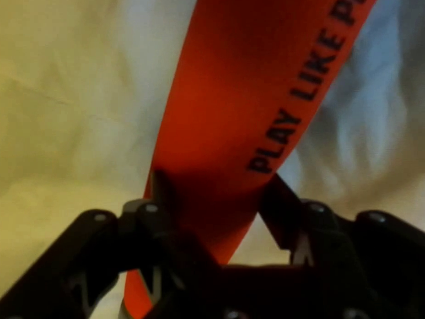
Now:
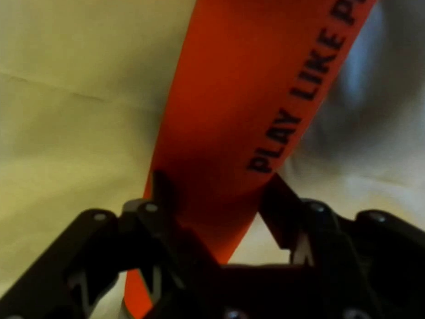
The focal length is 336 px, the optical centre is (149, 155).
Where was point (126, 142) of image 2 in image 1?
hidden
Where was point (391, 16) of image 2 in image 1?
[410, 112]
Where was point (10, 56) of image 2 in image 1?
[96, 98]
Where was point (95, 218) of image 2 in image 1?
on the gripper
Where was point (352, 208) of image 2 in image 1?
hidden
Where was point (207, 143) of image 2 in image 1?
moved
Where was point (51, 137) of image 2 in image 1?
[118, 171]
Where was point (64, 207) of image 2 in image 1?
hidden
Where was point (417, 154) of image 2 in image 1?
out of view
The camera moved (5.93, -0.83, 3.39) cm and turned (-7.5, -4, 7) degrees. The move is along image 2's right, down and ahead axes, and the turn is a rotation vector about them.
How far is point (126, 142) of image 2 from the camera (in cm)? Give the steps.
Same point in image 1: hidden, so can't triangulate
Depth by eye ~ 21.5 cm
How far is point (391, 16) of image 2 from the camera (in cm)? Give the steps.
Same point in image 1: (410, 112)
Lens distortion: small
Corrected for the turn = (410, 112) rotated by (7.5, 4, -7) degrees = (449, 26)
Shift in x = 449 - 391 = 58 px
Pixels from centre = 449 - 149 = 300 px
Depth = (focal length * move right - pixels from centre * move ahead) / shift = (336 * 5.93 - 300 * 3.39) / 58 = (1992.48 - 1017) / 58 = 975.48 / 58 = 16.8 cm
